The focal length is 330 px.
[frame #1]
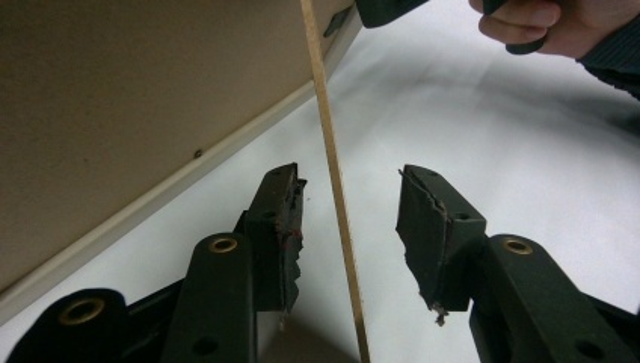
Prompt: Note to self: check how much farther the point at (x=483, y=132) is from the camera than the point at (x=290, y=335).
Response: About 10.1 cm

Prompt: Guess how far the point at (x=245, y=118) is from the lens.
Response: About 20.1 cm

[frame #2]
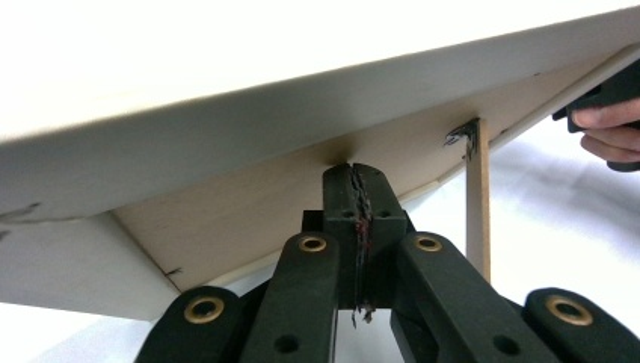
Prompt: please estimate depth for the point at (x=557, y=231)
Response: About 27.2 cm

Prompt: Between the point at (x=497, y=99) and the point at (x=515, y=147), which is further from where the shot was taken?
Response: The point at (x=515, y=147)

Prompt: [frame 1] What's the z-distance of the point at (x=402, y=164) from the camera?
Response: About 22.4 cm

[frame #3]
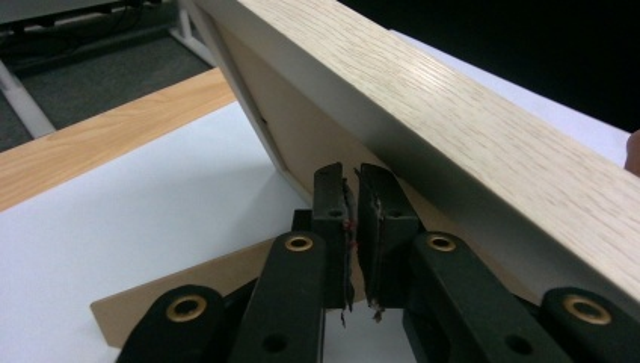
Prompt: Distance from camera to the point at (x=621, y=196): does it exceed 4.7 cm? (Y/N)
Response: Y

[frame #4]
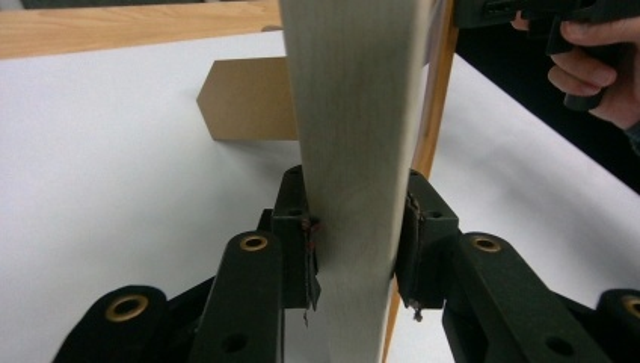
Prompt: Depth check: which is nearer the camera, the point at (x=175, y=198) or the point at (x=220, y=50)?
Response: The point at (x=175, y=198)

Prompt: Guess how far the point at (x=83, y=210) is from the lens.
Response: About 19.3 cm

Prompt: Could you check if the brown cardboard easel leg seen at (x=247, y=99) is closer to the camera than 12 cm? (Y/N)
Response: N

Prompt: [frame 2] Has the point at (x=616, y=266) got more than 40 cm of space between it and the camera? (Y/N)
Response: N

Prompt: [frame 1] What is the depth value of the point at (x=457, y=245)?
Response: About 7.4 cm

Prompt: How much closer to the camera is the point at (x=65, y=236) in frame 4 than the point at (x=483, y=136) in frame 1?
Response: 6.9 cm

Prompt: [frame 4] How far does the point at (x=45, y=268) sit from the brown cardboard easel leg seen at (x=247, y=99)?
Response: About 14.9 cm

